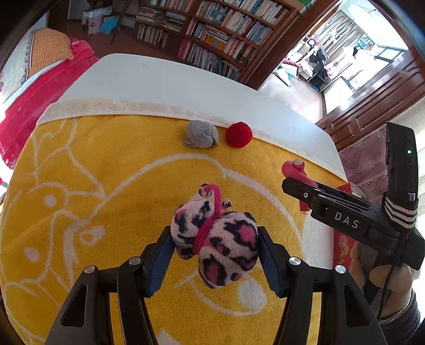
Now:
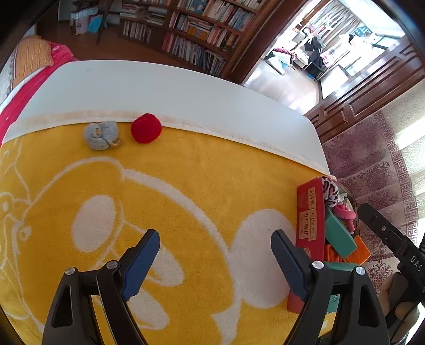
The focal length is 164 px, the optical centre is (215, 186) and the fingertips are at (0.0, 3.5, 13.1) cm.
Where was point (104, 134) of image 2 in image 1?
[213, 133]
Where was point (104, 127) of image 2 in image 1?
[210, 127]
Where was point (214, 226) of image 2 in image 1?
[292, 218]
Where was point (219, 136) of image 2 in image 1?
[285, 148]
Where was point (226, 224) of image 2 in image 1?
[298, 217]
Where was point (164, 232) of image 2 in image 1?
[263, 223]
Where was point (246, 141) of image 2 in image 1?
[300, 153]
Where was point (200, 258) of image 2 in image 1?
[286, 243]
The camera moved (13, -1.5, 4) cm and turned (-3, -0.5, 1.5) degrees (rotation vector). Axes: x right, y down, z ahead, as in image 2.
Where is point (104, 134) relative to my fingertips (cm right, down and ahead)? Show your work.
Match in image 1: (213, 133)
Lens distortion: too large to triangulate
Depth ≈ 15.6 cm
Right of the camera ≈ -13.3 cm
Down from the camera ≈ -6.2 cm
Offset = (right, down, depth) - fingertips = (-13.3, -6.2, 15.6) - (0.0, 3.5, 13.1) = (-13.3, -9.7, 2.5) cm
Between the fingers? no
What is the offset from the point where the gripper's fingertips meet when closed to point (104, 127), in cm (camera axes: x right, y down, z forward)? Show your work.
Match in image 1: (210, 127)
Lens distortion: too large to triangulate
Depth ≈ 15.8 cm
Right of the camera ≈ -13.7 cm
Down from the camera ≈ -7.4 cm
Offset = (right, down, depth) - fingertips = (-13.7, -7.4, 15.8) - (0.0, 3.5, 13.1) = (-13.7, -10.9, 2.7) cm
Between the fingers? no
